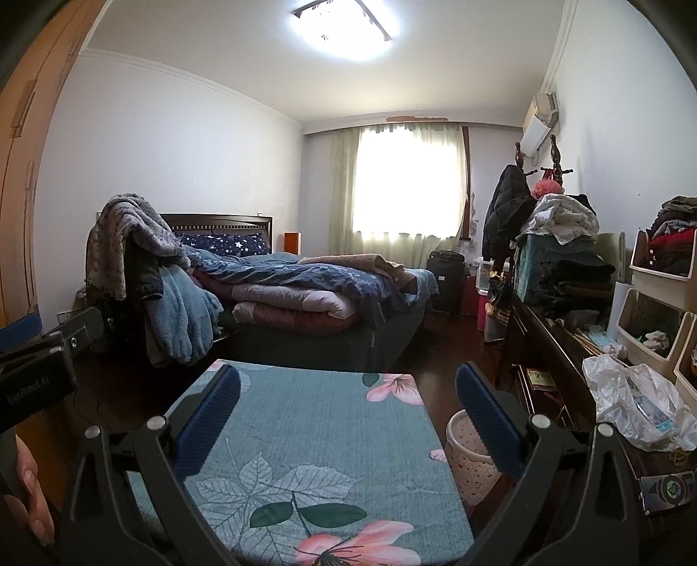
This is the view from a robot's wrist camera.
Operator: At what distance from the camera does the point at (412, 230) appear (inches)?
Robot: approx. 130.7 in
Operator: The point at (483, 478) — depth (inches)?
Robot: approx. 18.8 in
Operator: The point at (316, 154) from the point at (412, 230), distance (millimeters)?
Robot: approx. 1873 mm
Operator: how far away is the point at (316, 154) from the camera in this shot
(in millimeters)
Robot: approx. 3683 mm
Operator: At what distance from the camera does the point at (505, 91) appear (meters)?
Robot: approx. 1.855 m
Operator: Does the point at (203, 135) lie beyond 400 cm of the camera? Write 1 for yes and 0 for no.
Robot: 0
